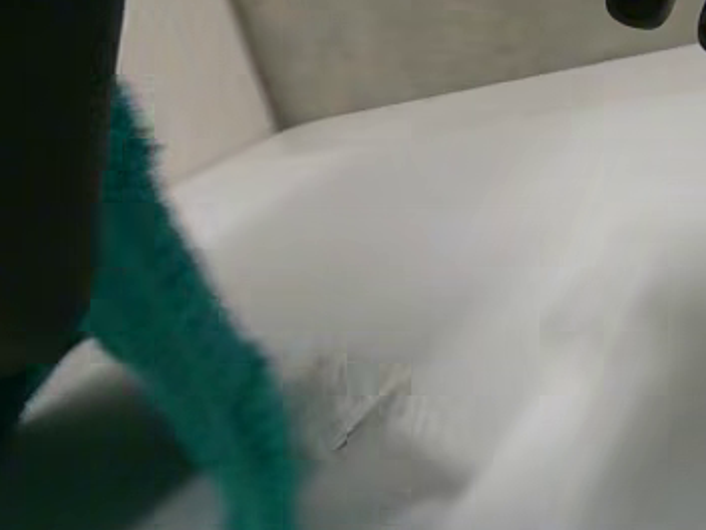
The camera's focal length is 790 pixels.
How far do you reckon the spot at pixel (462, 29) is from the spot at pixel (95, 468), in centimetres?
52.7 centimetres
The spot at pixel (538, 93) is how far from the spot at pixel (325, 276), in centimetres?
29.6 centimetres
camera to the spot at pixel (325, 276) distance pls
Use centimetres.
40.2 centimetres
